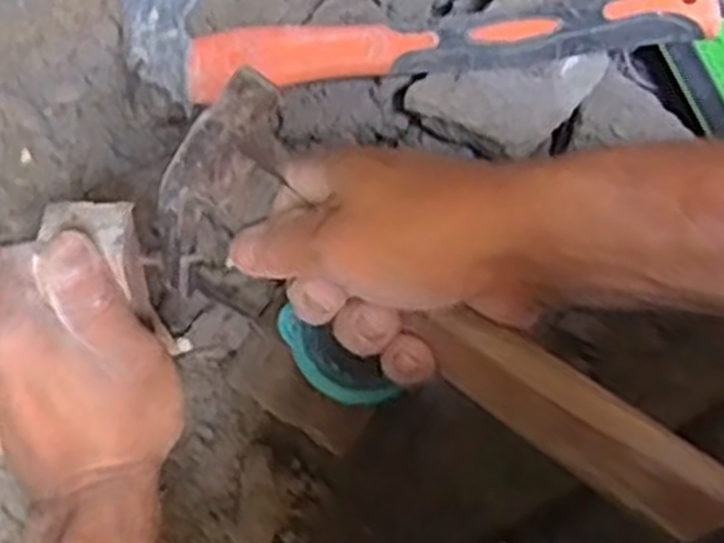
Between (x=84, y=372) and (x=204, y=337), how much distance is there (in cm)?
20.1

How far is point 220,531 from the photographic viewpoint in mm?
564

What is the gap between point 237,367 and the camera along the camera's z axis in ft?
1.885

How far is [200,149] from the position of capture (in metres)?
0.428

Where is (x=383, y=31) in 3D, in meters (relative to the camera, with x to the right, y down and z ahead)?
(0.013, -0.154, 0.601)

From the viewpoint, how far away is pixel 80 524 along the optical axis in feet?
1.245

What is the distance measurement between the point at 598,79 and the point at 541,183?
298 mm

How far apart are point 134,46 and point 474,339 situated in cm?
35.5

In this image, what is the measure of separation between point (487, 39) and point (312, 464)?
28.1 centimetres

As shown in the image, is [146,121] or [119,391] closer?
[119,391]

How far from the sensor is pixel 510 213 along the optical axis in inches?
13.88

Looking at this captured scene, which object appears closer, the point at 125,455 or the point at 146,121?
the point at 125,455

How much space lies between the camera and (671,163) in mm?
347

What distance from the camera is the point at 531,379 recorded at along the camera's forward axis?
0.373m

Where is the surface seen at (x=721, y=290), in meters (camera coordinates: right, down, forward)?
(0.125, 0.005, 0.350)

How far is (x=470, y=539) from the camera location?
23.70 inches

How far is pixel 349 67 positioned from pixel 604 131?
0.564 feet

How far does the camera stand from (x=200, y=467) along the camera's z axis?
0.568 m

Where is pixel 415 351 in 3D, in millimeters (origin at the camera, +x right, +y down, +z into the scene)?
(20, 30, 379)

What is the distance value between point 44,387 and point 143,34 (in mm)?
309
